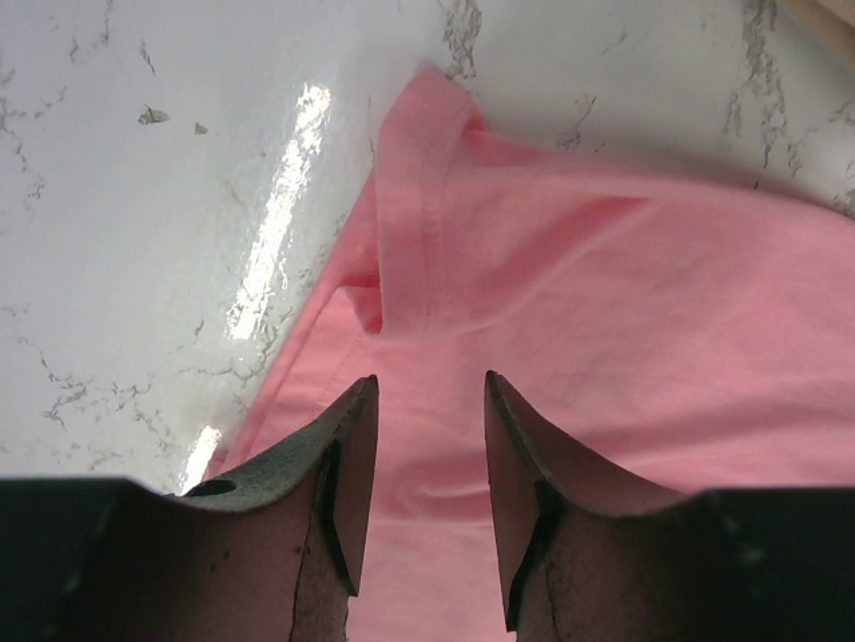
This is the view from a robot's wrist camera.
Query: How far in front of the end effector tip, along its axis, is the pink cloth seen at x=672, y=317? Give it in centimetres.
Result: 5cm
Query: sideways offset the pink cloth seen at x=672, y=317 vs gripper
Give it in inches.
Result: right by 4in
